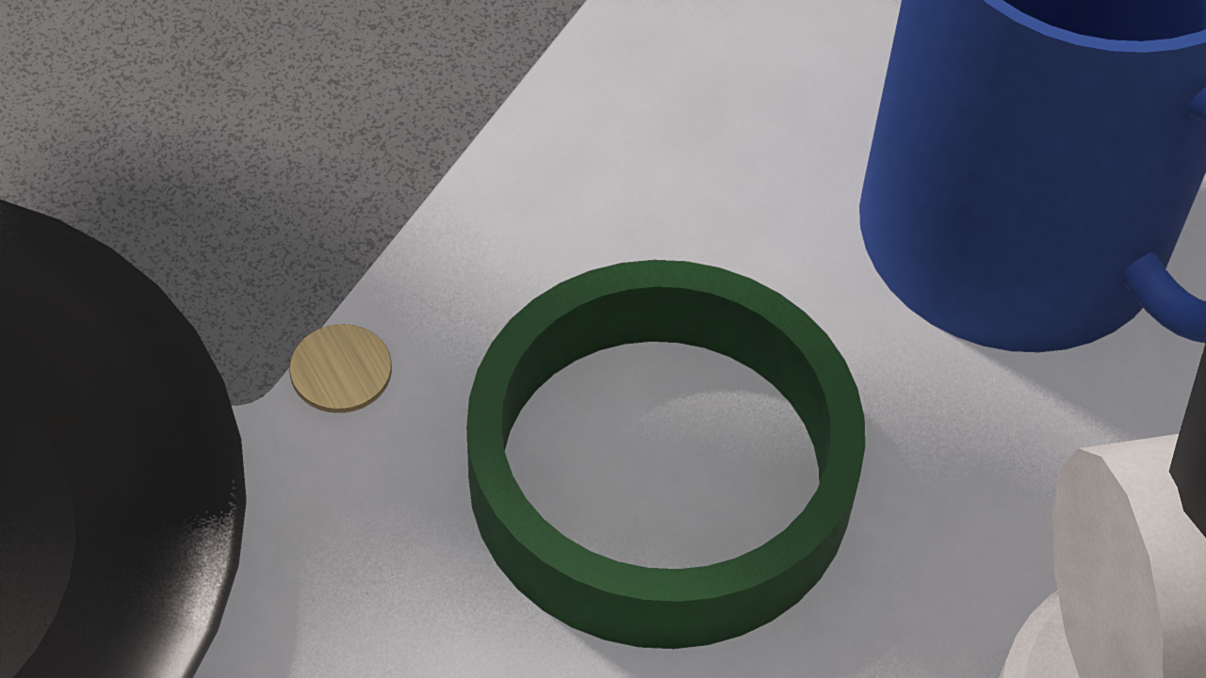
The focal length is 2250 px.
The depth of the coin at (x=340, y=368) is 548 mm.
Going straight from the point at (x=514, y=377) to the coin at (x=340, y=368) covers 48 mm.
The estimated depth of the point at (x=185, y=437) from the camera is 520 mm.
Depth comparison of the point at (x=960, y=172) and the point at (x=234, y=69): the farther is the point at (x=234, y=69).
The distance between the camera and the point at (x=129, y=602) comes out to 502 mm.
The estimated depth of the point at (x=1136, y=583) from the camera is 397 mm.
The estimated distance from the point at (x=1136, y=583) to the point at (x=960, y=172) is 144 mm.
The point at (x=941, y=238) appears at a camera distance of 537 mm.
